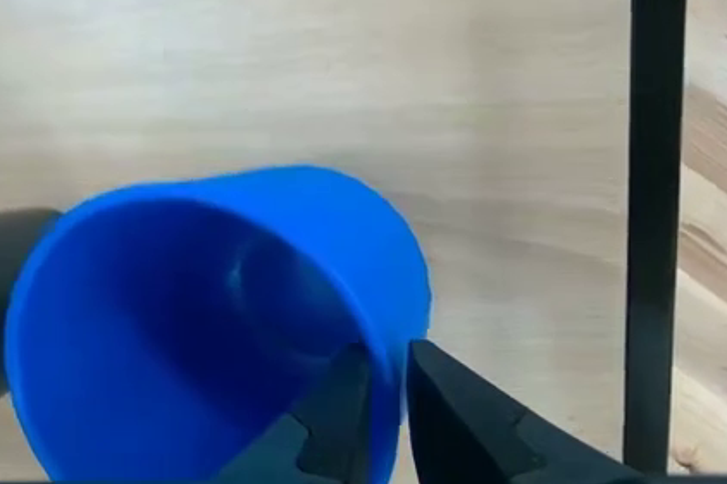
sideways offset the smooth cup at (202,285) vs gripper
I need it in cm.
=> 5 left
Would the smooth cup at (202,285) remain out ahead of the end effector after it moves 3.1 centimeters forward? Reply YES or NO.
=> YES
